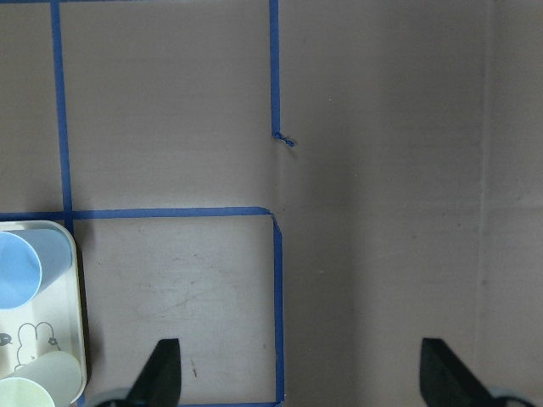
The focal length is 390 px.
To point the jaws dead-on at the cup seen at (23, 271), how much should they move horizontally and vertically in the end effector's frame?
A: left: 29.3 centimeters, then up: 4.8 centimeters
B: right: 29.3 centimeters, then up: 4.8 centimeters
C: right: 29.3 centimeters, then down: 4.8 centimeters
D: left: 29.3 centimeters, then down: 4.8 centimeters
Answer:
D
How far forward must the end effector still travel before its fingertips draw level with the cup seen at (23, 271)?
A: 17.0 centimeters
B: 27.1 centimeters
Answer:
B
